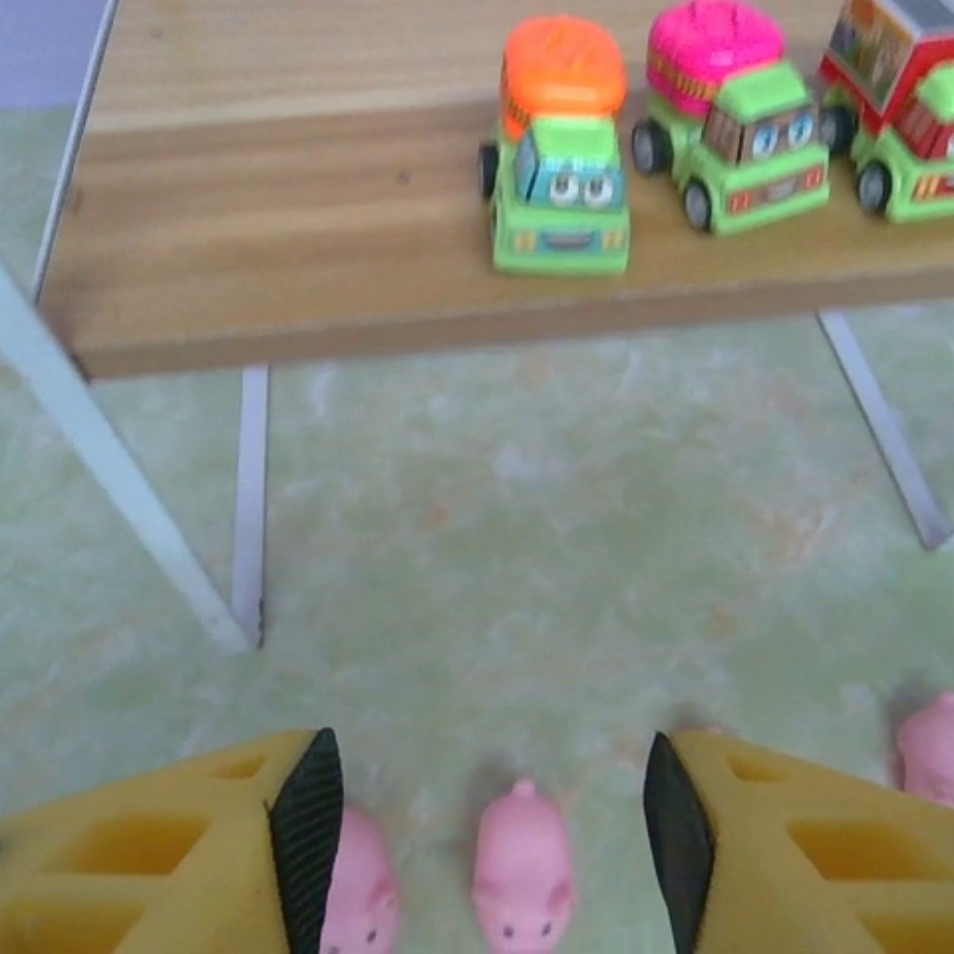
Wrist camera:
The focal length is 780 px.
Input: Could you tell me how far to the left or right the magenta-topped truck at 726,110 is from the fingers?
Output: 4.8 cm to the right
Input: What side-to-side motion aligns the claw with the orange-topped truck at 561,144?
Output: 1.2 cm to the right
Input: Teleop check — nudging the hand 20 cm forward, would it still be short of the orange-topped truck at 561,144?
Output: no
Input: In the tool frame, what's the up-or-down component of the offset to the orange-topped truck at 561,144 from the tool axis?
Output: 5.4 cm up
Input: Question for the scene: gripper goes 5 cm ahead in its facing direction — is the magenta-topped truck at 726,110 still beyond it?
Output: yes
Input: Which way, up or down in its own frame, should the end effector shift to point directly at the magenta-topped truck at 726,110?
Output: up
